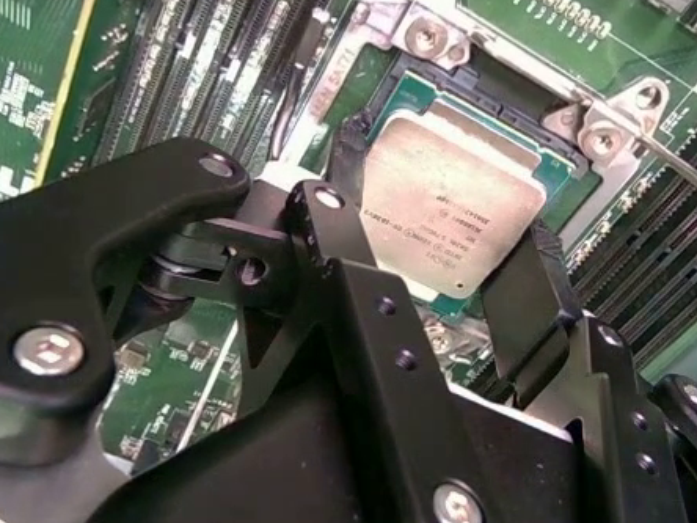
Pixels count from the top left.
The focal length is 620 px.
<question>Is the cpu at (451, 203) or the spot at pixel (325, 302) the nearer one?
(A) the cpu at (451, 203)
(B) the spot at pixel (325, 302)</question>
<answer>B</answer>
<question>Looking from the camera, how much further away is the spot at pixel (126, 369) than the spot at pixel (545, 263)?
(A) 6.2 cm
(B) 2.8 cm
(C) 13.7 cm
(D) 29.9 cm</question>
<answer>A</answer>
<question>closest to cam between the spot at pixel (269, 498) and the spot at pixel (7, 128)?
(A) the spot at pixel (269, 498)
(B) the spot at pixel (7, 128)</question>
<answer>A</answer>
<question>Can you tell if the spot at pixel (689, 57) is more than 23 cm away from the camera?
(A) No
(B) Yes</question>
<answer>A</answer>
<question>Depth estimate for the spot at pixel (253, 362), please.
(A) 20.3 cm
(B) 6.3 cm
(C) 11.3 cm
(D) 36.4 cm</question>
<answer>C</answer>
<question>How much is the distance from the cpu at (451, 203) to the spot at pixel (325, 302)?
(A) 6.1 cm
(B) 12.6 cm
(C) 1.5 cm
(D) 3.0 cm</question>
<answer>A</answer>
